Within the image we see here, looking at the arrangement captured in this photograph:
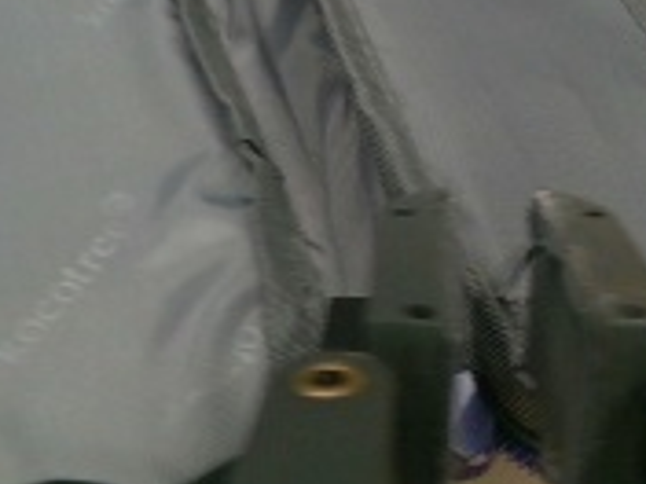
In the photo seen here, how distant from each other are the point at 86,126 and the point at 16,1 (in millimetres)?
51

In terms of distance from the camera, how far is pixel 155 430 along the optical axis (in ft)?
0.526

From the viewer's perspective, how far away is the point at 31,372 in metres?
0.172

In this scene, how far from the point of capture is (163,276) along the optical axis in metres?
0.179

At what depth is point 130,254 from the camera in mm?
183

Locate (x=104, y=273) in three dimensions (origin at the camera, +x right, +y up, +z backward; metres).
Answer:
(-0.047, -0.007, -0.182)

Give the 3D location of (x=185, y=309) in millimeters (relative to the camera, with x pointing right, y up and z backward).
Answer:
(-29, -14, -175)

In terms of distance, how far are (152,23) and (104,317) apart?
84mm

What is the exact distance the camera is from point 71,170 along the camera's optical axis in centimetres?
19.6

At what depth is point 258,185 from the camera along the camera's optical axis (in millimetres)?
185

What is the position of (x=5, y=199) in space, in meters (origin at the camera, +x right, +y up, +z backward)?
(-0.072, 0.010, -0.194)

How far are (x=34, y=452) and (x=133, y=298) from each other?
0.118ft

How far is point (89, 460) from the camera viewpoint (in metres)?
0.158

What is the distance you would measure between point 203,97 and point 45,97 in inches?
1.58

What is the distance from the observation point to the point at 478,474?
154mm

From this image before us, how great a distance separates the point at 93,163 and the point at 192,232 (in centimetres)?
3.3

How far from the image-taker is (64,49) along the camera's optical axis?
21.6 centimetres

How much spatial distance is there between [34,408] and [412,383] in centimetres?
11.4
